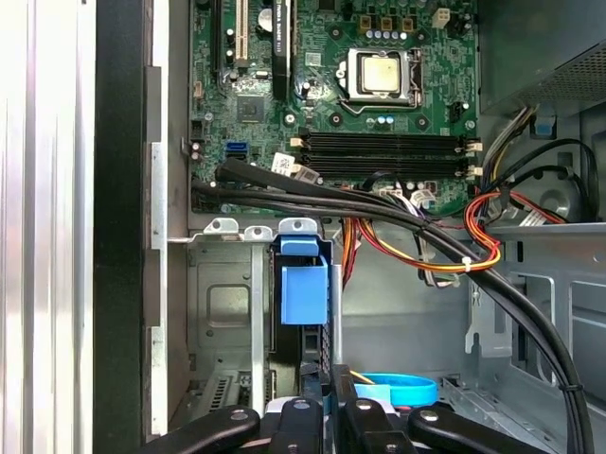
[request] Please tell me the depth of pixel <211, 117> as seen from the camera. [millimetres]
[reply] Approx. 305 mm.
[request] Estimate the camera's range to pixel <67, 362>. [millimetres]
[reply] Approx. 310 mm.
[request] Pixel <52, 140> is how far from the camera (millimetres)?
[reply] Approx. 311 mm.
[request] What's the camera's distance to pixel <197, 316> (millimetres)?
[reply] Approx. 314 mm.
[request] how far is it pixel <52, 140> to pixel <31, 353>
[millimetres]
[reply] Approx. 179 mm.
